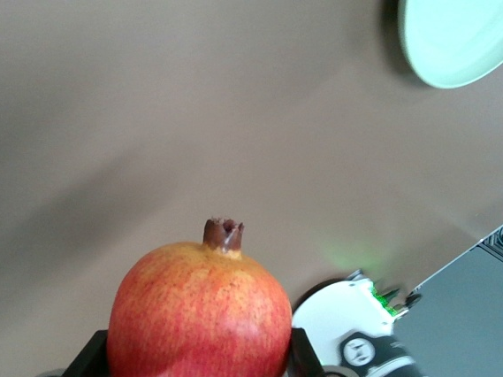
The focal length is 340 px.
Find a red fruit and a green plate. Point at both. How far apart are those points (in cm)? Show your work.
Red fruit: pixel (200, 323), depth ≈ 11.8 cm
Green plate: pixel (452, 39), depth ≈ 37.4 cm
Offset in the image plane ≈ 34.8 cm
Depth offset = 37.4 - 11.8 = 25.6 cm
Straight-line distance = √(offset in the image plane² + depth offset²) = √(34.8² + 25.6²) = 43.2 cm
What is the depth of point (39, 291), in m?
0.360
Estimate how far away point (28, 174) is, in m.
0.289
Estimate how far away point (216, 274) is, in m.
0.129
